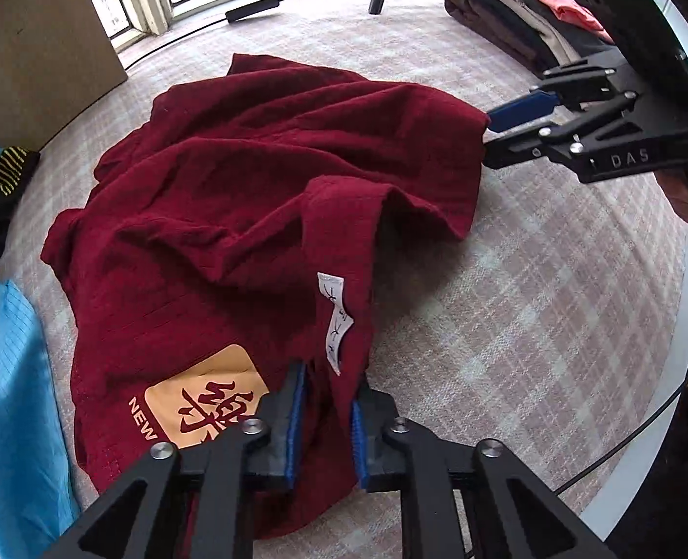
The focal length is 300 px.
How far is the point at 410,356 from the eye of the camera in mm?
129

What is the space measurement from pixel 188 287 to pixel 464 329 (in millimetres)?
131

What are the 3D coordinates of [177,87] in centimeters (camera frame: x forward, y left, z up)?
(14.6, 10.9, 13.1)

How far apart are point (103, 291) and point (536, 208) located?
0.840ft

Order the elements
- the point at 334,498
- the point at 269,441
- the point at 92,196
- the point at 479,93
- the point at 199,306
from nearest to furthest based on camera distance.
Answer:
1. the point at 269,441
2. the point at 334,498
3. the point at 199,306
4. the point at 92,196
5. the point at 479,93

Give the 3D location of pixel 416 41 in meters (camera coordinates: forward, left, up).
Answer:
(0.234, -0.080, 0.250)

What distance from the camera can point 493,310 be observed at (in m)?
0.139

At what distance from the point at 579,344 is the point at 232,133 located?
0.241m

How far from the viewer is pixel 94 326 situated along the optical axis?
0.105 m

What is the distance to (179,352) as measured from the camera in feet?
0.369

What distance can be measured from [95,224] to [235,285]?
10.1 cm

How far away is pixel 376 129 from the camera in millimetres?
152

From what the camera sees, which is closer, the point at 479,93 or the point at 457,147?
the point at 457,147

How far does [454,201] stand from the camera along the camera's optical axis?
0.497ft

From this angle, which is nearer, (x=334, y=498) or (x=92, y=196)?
(x=334, y=498)

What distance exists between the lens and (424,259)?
0.479 ft

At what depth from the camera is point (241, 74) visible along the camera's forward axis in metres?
0.150

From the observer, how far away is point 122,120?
0.179 meters

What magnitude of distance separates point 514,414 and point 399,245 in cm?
10.6

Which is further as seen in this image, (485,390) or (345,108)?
(345,108)

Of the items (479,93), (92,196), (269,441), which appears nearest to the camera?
(269,441)

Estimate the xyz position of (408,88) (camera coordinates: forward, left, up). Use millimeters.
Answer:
(145, -39, 111)

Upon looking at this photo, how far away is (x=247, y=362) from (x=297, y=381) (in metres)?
0.030
